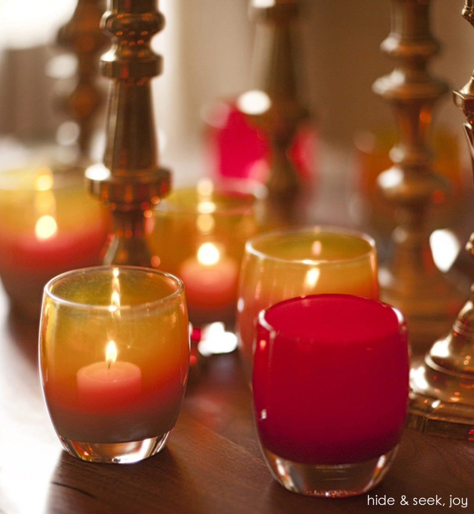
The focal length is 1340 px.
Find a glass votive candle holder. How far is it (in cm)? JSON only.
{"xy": [329, 391], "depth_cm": 68.0}
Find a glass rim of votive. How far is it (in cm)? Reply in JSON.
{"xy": [335, 297], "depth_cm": 74.4}
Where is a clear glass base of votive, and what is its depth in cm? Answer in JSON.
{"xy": [328, 476], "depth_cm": 70.0}
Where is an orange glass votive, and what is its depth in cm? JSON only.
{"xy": [113, 360], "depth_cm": 72.1}
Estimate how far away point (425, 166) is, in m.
0.973
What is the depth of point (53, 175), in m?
1.064
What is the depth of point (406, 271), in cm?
99.0
